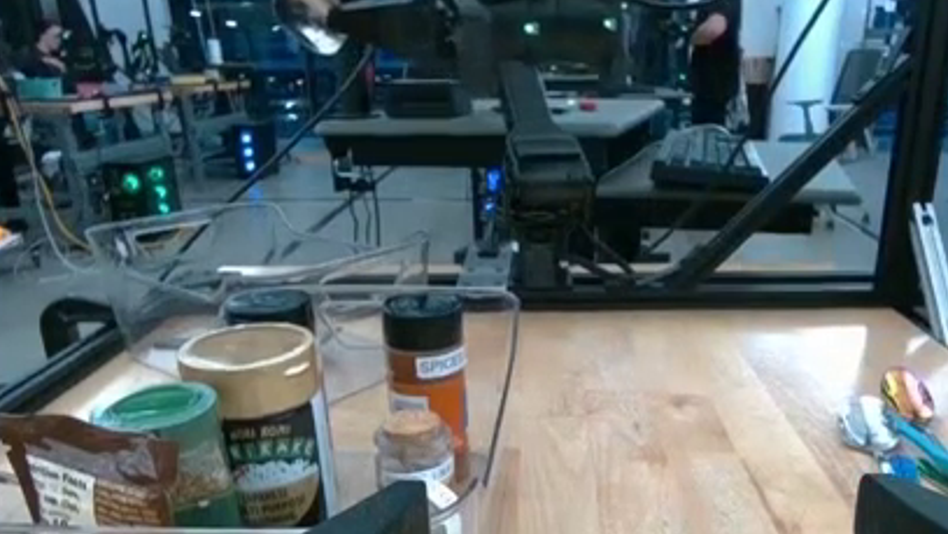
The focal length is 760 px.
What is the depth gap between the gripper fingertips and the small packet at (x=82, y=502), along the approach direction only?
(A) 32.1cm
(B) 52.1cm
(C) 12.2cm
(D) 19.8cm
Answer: (C)
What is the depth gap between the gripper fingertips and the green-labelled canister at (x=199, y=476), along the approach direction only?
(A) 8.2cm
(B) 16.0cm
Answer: (B)
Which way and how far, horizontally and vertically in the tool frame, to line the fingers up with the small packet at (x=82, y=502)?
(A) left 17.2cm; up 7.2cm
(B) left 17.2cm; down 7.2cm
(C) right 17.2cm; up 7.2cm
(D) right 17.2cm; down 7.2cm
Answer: (B)
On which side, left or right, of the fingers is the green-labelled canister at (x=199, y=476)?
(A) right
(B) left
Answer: (B)
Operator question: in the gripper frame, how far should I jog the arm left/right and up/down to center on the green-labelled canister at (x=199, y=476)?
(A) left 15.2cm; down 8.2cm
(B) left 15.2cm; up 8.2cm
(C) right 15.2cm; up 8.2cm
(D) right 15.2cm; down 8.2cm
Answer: (A)
